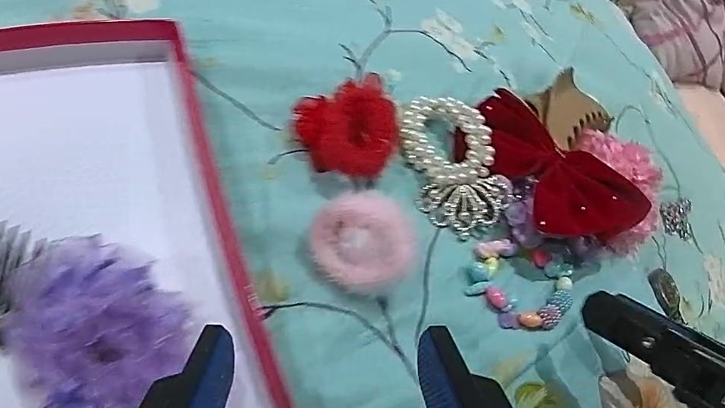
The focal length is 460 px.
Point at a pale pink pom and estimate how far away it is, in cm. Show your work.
Pixel: (362, 241)
Opposite edges: (324, 204), (401, 281)
Size in pixels = sqrt((401 - 324)^2 + (281 - 204)^2) = 109 px
Physical size ≈ 4.8 cm
Depth = focal length * physical size / size in pixels = 460 * 4.8 / 109 = 20.3 cm
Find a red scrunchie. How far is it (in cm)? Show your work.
Pixel: (347, 128)
Opposite edges: (305, 152), (395, 116)
Size in pixels = sqrt((395 - 305)^2 + (152 - 116)^2) = 97 px
Physical size ≈ 5.1 cm
Depth = focal length * physical size / size in pixels = 460 * 5.1 / 97 = 24.2 cm
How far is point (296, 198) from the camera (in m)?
0.235
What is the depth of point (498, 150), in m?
0.251
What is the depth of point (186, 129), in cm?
22.7
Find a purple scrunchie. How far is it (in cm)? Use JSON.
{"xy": [92, 320], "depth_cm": 13.2}
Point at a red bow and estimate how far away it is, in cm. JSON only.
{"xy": [565, 173], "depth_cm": 24.3}
